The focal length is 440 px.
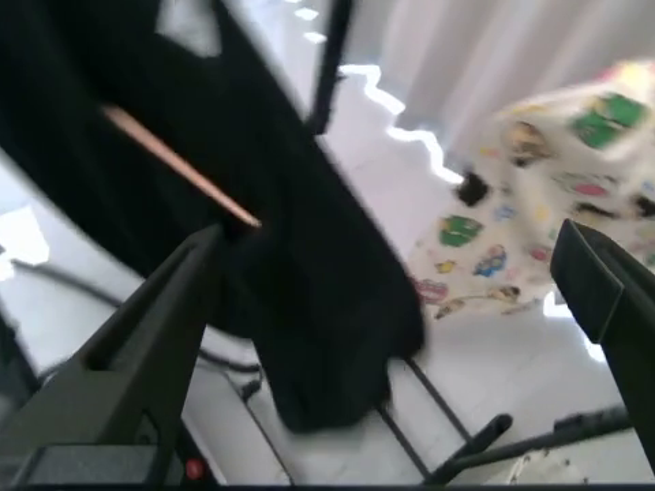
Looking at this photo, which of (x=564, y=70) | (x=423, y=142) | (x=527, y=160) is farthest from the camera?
(x=423, y=142)

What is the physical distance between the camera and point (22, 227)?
3.923ft

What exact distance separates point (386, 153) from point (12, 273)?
1.125 meters

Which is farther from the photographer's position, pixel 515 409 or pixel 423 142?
pixel 423 142

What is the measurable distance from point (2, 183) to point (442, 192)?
129.2 centimetres

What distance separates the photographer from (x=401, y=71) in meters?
1.599

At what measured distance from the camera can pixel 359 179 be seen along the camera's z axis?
1.457 m

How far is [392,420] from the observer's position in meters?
1.094

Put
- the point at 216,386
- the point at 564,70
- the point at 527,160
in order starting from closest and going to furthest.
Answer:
1. the point at 527,160
2. the point at 216,386
3. the point at 564,70

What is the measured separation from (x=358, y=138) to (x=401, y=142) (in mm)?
157

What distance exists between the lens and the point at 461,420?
1120 mm

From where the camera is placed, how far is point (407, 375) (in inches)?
45.46

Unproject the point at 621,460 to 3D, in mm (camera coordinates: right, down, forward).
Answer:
(784, 574, 1111)

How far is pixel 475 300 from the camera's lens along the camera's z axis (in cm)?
57.9

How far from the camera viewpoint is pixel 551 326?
50.18 inches

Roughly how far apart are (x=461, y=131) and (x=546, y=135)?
118.2 centimetres

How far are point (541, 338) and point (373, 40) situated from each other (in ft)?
3.989

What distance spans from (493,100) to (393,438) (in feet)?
3.318

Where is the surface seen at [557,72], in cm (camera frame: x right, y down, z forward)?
(60.2, -45.3, 110.6)

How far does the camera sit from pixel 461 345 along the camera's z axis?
3.998ft

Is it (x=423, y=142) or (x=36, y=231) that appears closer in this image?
(x=36, y=231)

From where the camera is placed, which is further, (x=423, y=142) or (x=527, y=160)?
(x=423, y=142)

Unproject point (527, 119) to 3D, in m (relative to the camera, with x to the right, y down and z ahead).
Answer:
(0.169, -0.107, 0.359)
